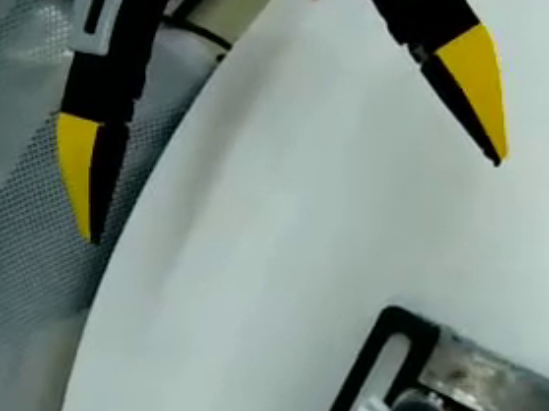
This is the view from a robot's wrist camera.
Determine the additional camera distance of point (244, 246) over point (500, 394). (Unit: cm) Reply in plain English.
Estimated 10.8 cm.
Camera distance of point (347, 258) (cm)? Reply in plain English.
That's 21.0 cm.
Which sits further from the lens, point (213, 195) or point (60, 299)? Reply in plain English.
The farther one is point (60, 299).
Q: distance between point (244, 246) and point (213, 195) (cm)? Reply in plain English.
4.0 cm or so.
